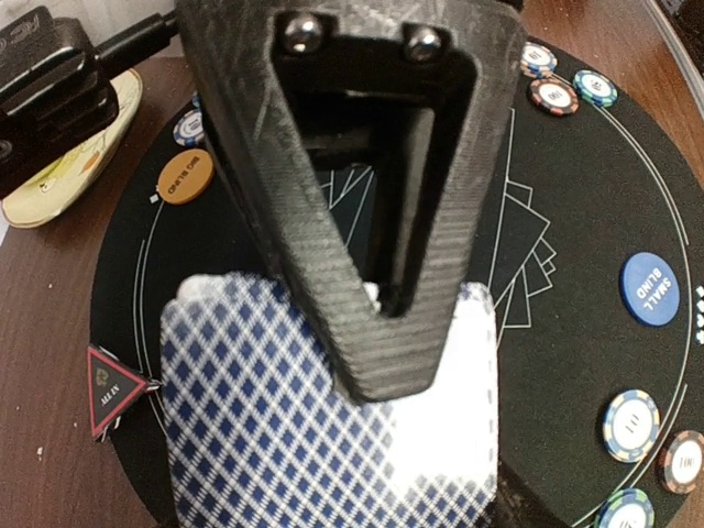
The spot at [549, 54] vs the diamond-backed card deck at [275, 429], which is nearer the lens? diamond-backed card deck at [275, 429]
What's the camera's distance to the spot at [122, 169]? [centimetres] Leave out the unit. 27.2
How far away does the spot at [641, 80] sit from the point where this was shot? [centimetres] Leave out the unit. 25.5
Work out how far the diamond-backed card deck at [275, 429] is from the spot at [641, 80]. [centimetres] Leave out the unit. 41.0
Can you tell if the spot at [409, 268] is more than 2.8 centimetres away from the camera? yes
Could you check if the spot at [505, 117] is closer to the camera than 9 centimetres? yes
